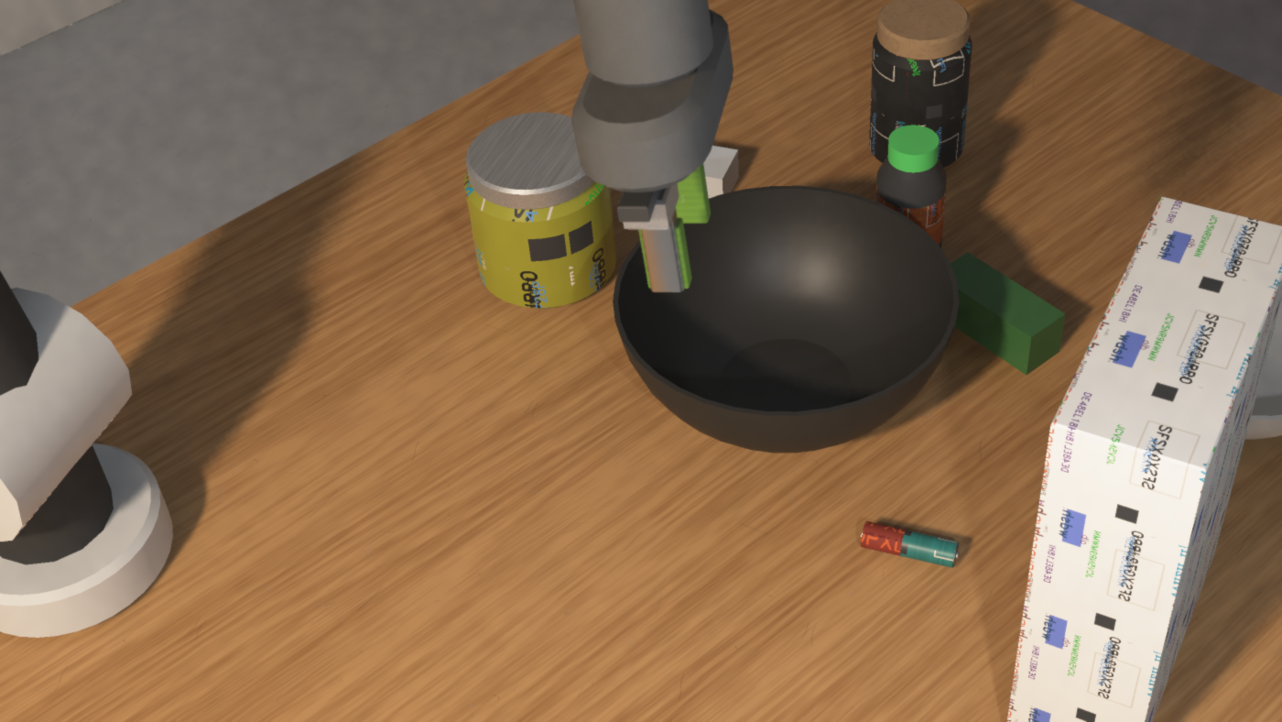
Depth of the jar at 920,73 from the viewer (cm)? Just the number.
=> 107.4
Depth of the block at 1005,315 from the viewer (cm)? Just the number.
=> 98.7
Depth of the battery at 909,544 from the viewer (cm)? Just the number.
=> 89.2
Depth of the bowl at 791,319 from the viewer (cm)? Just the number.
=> 103.0
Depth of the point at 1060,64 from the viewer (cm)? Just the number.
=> 121.7
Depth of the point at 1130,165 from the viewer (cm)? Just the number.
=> 112.9
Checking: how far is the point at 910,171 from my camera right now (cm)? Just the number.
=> 101.7
